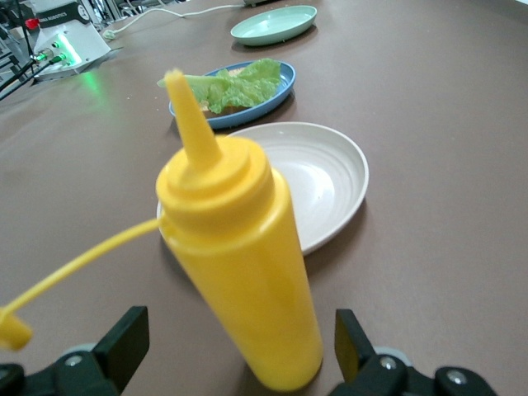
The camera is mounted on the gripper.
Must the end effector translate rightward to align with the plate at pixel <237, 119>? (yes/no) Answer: no
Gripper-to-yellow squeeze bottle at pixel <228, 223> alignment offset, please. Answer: 0.0 inches to the left and 2.4 inches up
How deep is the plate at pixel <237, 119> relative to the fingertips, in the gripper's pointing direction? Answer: 10.8 inches
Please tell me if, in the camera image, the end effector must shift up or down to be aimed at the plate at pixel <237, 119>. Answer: up
